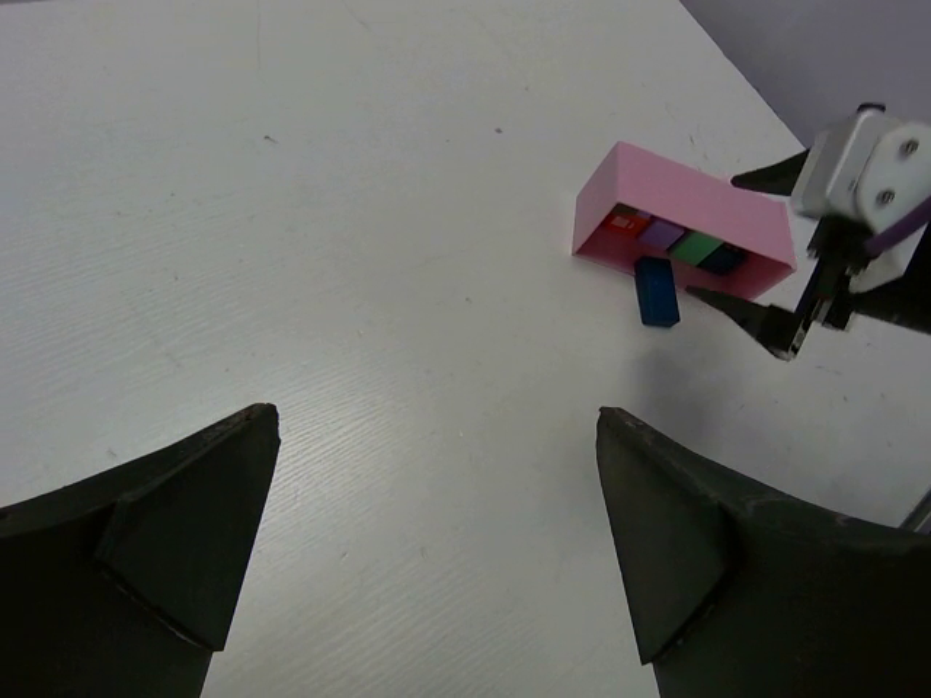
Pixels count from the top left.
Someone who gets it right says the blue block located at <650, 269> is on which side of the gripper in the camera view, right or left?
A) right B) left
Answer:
A) right
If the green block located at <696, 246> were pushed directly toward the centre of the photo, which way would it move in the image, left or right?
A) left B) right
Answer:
A) left
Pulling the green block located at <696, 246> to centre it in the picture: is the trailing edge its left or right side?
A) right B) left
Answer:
A) right
